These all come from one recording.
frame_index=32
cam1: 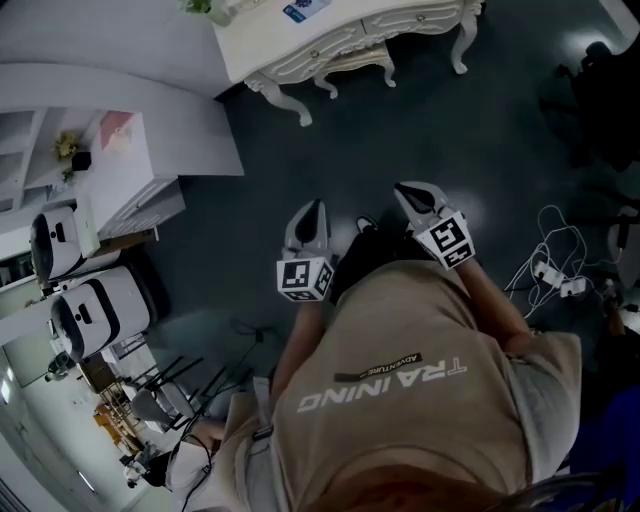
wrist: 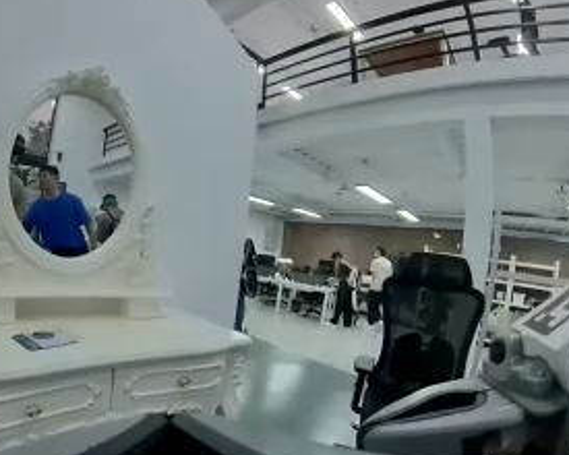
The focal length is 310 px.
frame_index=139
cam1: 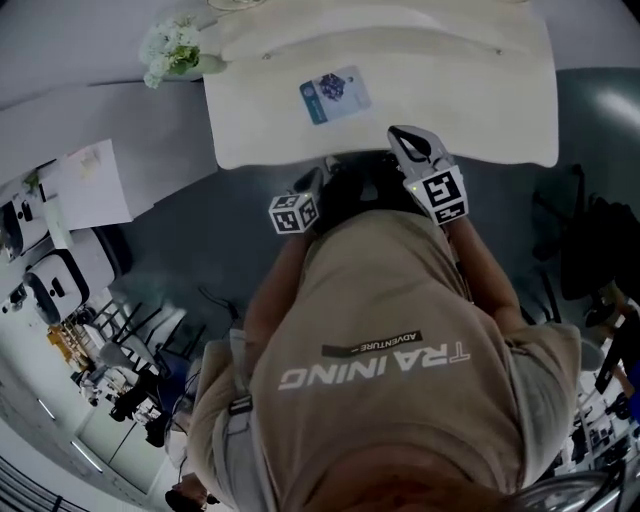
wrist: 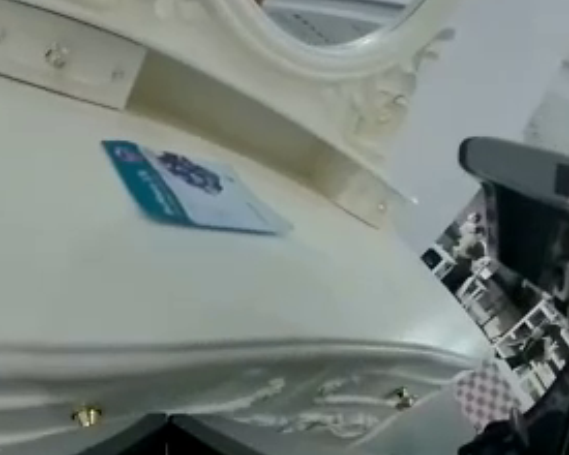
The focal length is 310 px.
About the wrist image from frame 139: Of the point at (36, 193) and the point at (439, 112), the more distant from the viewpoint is the point at (439, 112).
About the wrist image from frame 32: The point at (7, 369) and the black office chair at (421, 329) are 168.2 centimetres apart.
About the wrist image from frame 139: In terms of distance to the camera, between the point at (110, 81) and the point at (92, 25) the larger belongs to the point at (110, 81).
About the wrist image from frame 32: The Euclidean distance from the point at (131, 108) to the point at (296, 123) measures 311.1 centimetres.
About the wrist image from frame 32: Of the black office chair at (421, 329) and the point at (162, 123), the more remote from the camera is the black office chair at (421, 329).
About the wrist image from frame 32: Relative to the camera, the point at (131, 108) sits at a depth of 104.0 centimetres.
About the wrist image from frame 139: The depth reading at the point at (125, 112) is 32.9 centimetres.
